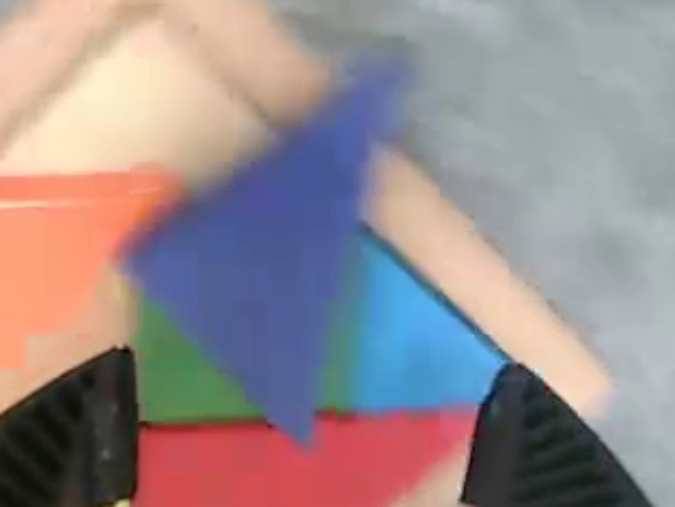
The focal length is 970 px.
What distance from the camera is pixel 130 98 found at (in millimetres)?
142

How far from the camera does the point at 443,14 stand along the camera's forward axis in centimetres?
14.8

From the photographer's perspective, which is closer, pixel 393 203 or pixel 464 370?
pixel 393 203

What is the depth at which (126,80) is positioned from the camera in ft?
0.461

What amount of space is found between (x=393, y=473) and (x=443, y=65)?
0.251 ft

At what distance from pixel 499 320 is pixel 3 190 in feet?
0.281

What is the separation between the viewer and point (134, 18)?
0.135 meters

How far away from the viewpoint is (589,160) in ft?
0.553

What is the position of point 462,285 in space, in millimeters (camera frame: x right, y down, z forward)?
(21, 5, 166)

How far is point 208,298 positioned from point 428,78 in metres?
0.049

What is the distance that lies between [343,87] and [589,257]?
61 mm

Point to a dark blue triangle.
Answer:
(266, 253)

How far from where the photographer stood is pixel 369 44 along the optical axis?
0.486ft

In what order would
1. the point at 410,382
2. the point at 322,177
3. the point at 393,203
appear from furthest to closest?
the point at 410,382 > the point at 393,203 > the point at 322,177

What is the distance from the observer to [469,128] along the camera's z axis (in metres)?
0.160

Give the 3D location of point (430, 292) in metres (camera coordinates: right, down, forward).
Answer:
(0.016, 0.007, 0.168)

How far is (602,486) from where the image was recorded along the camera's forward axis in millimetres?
108

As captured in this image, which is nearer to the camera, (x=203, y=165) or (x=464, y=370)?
(x=203, y=165)
